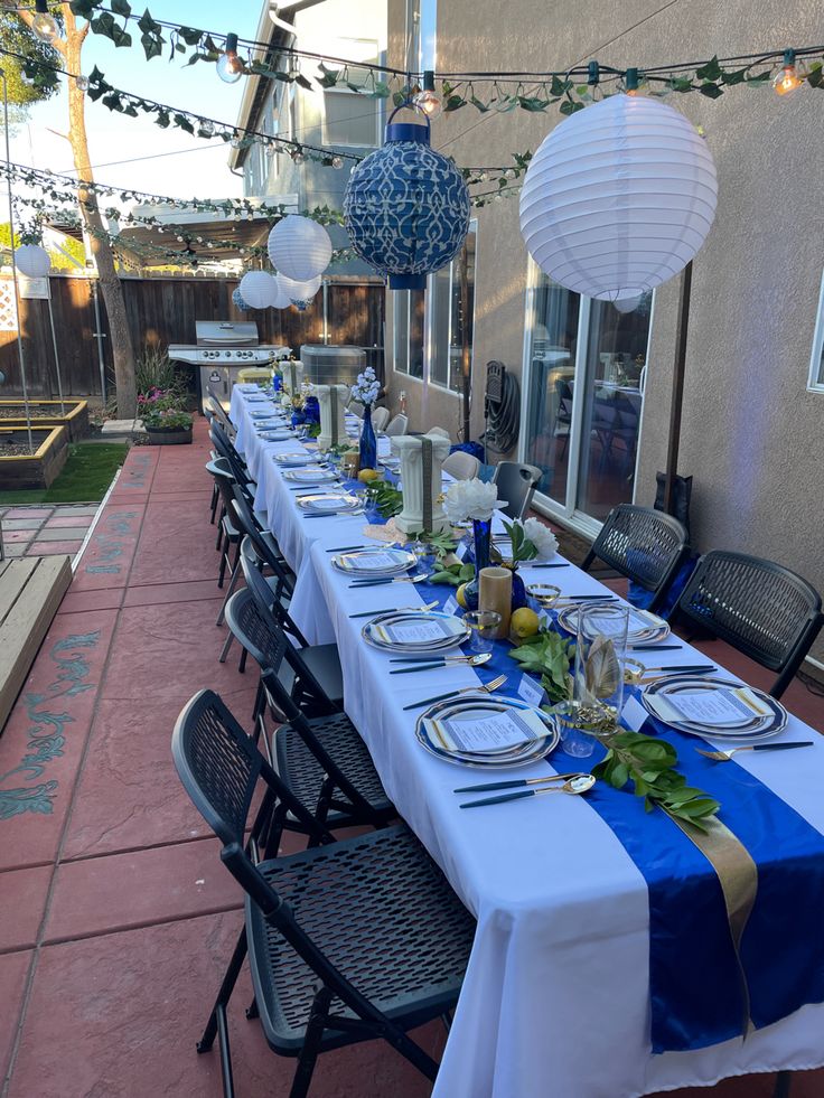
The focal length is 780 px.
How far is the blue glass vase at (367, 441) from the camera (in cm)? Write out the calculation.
Edge pixels: (367, 404), (367, 469)
Physical span ≈ 34.4 cm
Span in pixels = 469 - 404 = 65 px
Distance = focal length × physical span / span in pixels = 780 × 34.4 / 65 = 412.8 cm
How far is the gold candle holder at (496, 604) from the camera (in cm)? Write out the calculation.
Edge pixels: (497, 566), (497, 638)
Physical span ≈ 19.2 cm
Span in pixels = 638 - 566 = 72 px
Distance = focal length × physical span / span in pixels = 780 × 19.2 / 72 = 208.0 cm
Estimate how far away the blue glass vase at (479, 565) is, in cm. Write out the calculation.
Edge pixels: (484, 520), (474, 609)
Physical span ≈ 26.0 cm
Span in pixels = √((484 - 474)² + (609 - 520)²) = 90 px
Distance = focal length × physical span / span in pixels = 780 × 26.0 / 90 = 225.3 cm
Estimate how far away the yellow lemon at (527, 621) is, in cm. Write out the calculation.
Edge pixels: (524, 606), (524, 639)
Physical span ≈ 8.6 cm
Span in pixels = 639 - 606 = 33 px
Distance = focal length × physical span / span in pixels = 780 × 8.6 / 33 = 203.3 cm
